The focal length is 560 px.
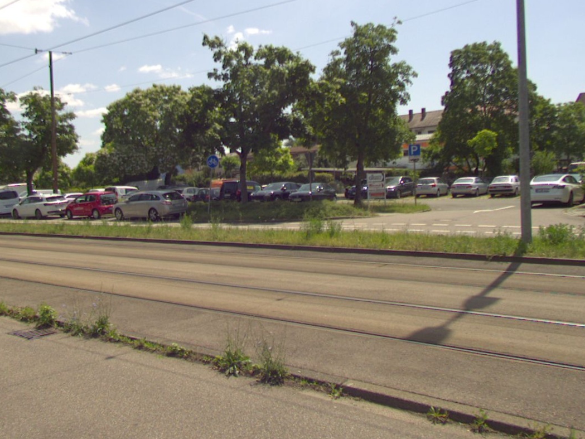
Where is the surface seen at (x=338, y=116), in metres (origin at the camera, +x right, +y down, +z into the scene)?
(2.29, -5.18, 29.27)

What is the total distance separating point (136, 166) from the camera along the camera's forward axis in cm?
5943

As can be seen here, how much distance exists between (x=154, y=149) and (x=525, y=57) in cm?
5782

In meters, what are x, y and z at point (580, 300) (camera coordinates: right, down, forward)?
(3.32, 0.91, 7.11)

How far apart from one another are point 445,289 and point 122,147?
57.9 meters

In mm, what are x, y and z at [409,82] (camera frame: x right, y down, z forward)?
(5956, -6972, 29945)

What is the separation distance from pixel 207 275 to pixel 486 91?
166ft

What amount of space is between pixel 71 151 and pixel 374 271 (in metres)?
33.1

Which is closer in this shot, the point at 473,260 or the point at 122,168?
the point at 473,260

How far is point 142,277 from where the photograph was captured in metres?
9.33

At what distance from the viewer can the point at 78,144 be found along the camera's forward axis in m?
38.7

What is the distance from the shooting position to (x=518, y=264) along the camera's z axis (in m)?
9.82

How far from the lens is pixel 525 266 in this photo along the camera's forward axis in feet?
31.7

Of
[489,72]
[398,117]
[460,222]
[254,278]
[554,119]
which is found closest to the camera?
[254,278]

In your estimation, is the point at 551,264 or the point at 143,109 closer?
the point at 551,264

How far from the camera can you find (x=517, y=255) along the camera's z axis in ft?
33.3

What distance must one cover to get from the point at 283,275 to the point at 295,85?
58.1ft

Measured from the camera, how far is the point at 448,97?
54.0 m

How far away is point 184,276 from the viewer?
31.4 feet

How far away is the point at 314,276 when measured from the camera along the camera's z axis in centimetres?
900

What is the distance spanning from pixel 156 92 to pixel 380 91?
38.2 m

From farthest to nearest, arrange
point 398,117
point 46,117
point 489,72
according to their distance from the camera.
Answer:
point 489,72 → point 46,117 → point 398,117

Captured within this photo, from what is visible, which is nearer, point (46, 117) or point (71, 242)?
point (71, 242)
